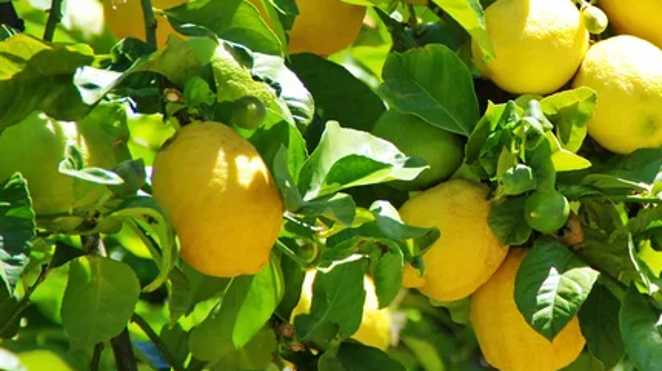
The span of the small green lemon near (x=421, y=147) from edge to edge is 5 centimetres.
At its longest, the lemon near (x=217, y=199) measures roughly 8 centimetres.
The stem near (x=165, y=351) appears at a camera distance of 106 centimetres.
